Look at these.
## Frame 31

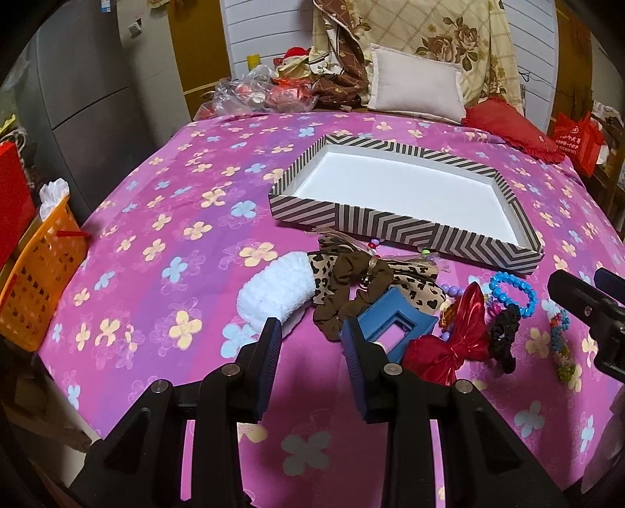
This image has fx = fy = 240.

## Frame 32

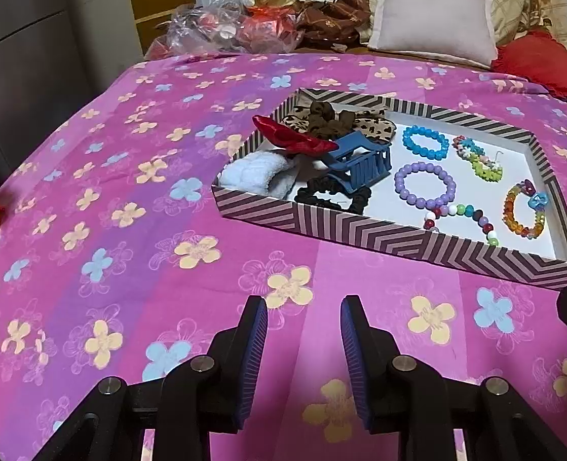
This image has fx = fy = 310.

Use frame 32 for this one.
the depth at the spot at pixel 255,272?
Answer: 24.5 cm
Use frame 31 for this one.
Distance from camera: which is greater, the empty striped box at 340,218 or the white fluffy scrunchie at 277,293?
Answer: The empty striped box
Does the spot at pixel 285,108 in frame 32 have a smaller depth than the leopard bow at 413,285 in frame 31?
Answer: Nope
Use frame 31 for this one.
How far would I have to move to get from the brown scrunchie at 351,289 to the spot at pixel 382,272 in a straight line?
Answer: 3.5 cm
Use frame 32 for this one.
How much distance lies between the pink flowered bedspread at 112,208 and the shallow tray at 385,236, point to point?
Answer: 29.7 cm
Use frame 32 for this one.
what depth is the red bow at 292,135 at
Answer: 26.6 cm
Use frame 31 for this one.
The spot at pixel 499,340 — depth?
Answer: 14.3 cm
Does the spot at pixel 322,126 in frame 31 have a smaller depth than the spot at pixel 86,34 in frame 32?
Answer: Yep
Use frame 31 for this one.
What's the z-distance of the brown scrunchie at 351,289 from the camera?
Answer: 22.1 cm
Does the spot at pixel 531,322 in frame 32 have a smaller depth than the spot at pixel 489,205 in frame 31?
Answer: Yep
